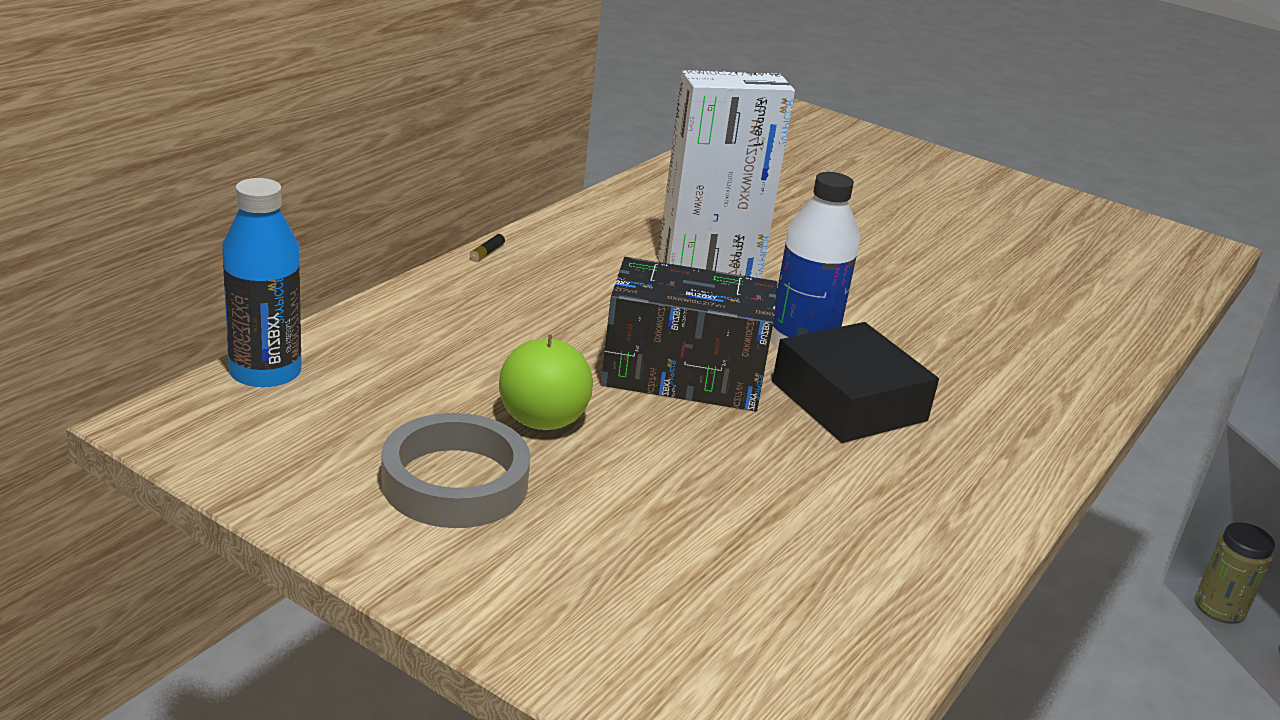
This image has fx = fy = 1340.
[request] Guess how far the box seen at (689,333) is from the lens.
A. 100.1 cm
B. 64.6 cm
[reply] A
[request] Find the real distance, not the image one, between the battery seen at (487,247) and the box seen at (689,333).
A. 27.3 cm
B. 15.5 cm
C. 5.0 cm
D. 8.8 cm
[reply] A
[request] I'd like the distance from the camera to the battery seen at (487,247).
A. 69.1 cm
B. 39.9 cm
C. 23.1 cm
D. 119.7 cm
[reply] D
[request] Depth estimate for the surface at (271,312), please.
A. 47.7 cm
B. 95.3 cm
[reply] B
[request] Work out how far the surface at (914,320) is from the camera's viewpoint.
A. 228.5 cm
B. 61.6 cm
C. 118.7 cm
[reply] C
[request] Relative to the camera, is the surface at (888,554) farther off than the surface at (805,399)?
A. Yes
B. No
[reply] B
